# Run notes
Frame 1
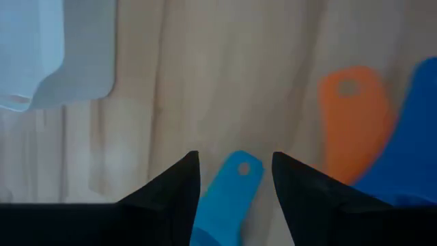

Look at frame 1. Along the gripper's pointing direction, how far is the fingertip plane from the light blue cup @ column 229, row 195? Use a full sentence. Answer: Along the gripper's pointing direction, the light blue cup @ column 229, row 195 lies ahead of the fingertips by 39 mm.
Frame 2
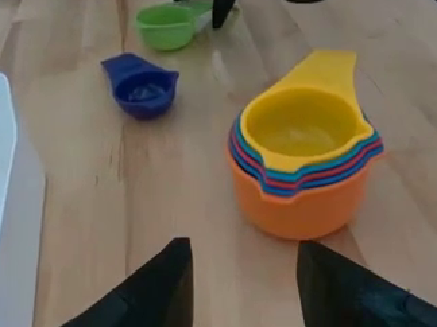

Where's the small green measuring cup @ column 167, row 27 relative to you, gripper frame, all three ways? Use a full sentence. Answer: For the tool tip to get to the small green measuring cup @ column 167, row 27, move it 57 mm left, 59 mm up and 349 mm forward.
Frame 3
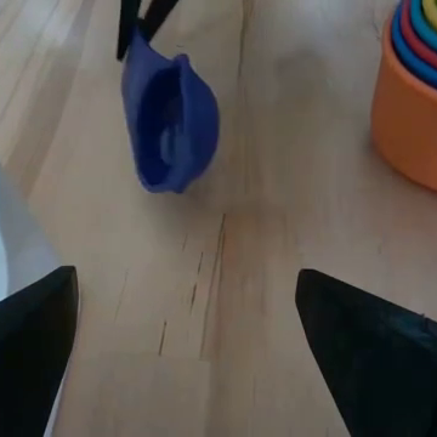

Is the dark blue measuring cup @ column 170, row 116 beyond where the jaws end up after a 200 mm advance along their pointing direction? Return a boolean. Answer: False
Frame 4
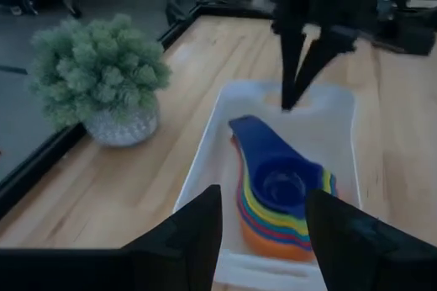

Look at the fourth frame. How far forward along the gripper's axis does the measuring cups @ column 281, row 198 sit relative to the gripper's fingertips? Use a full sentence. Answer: Along the gripper's pointing direction, the measuring cups @ column 281, row 198 lie ahead of the fingertips by 75 mm.
